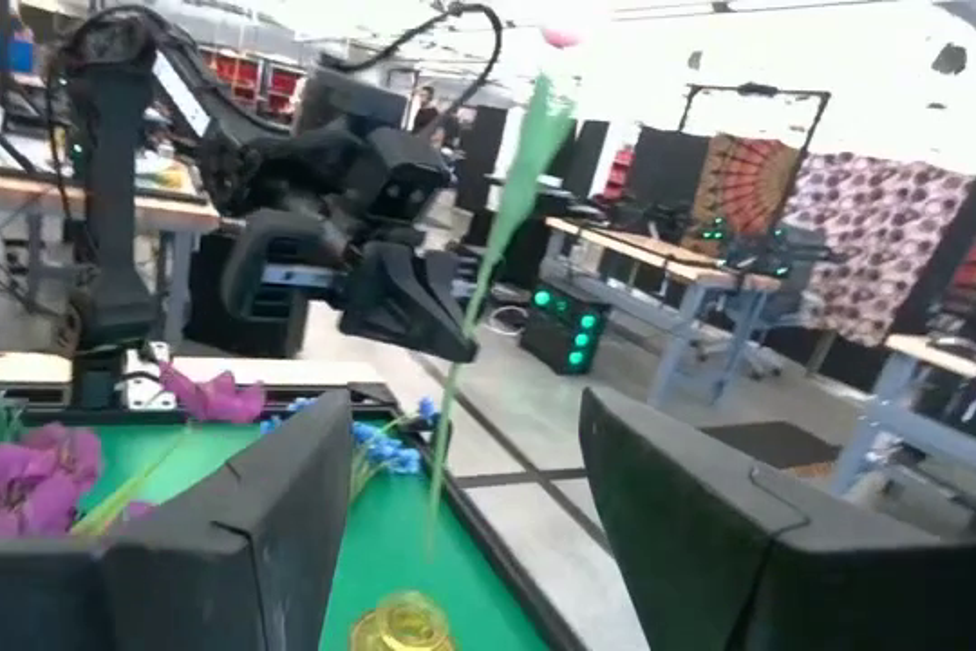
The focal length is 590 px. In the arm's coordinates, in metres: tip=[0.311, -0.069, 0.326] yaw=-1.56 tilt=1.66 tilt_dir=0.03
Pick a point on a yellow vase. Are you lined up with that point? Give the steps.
Yellow vase: pixel (405, 622)
Spot straight below the gripper: below the image
Gap right in the image ≈ 0.041 m
Gap up in the image ≈ 0.205 m
Image right, in the arm's axes = (cos(yaw), sin(yaw)) = (cos(-1.56), sin(-1.56)) = (0.011, -1.000)
Image up, in the arm's axes = (-sin(yaw), cos(yaw)) = (1.000, 0.011)
Move = gap right × image right + gap up × image up = 0.041 × (0.011, -1.000) + 0.205 × (1.000, 0.011) = (0.205, -0.039) m
New position = tip + move = (0.311, -0.069) + (0.205, -0.039) = (0.516, -0.108) m
Distance to move = √(0.205² + (-0.039)²) = 0.209 m
Lined up (within 0.02 m)? 0.209 ≥ 0.02, so no
